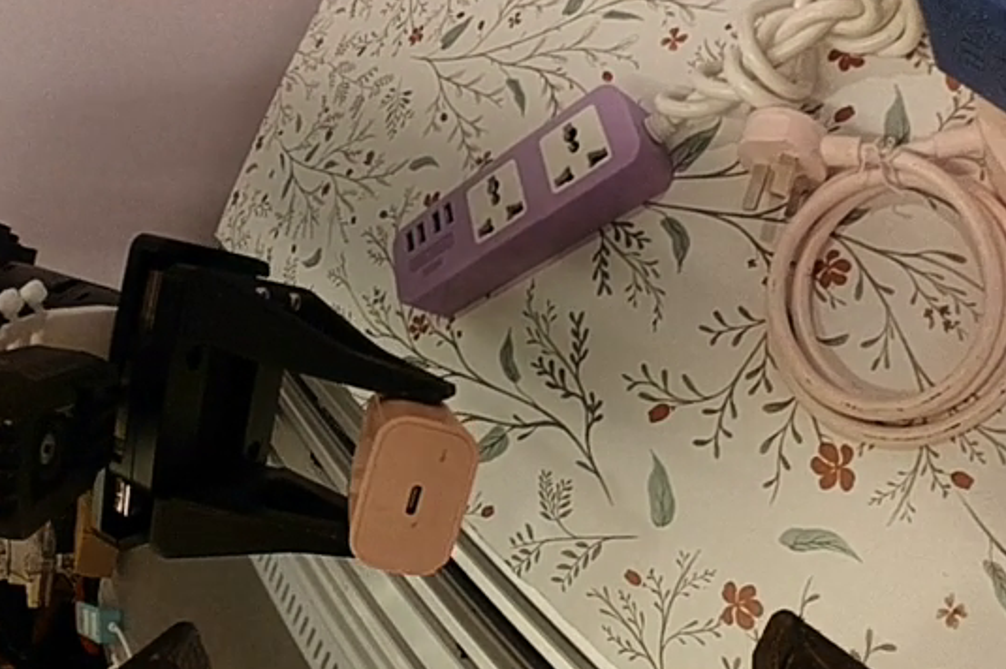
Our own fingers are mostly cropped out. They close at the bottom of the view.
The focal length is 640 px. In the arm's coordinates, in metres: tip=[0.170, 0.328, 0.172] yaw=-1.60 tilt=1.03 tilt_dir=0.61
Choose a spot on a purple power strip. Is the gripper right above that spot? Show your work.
Purple power strip: at (581, 171)
Going straight down, the gripper lands at: (795, 573)
Offset right in the image ≈ -0.059 m
Offset up in the image ≈ 0.174 m
Image right, in the arm's axes = (cos(yaw), sin(yaw)) = (cos(-1.60), sin(-1.60)) = (-0.029, -1.000)
Image up, in the arm's axes = (-sin(yaw), cos(yaw)) = (1.000, -0.029)
Move = offset right × image right + offset up × image up = -0.059 × (-0.029, -1.000) + 0.174 × (1.000, -0.029) = (0.176, 0.054) m
Goal = tip + move = (0.170, 0.328) + (0.176, 0.054) = (0.346, 0.382) m
Length of the move = √(0.176² + 0.054²) = 0.184 m
Lined up (within 0.02 m)? 0.184 ≥ 0.02, so no
